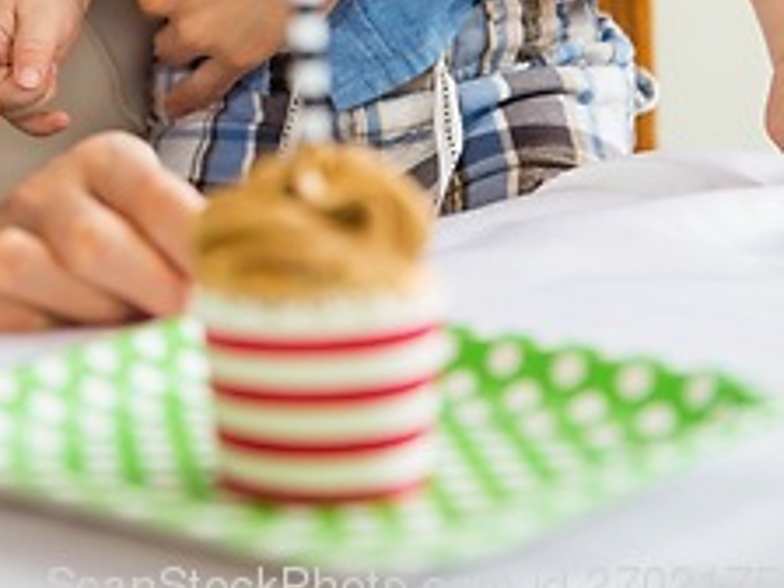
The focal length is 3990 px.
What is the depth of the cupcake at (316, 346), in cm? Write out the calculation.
Edge pixels: (316, 145), (316, 503)
Physical span ≈ 8.6 cm
Span in pixels = 503 - 145 = 358 px
Distance = focal length · physical span / span in pixels = 3990 · 8.6 / 358 = 95.8 cm
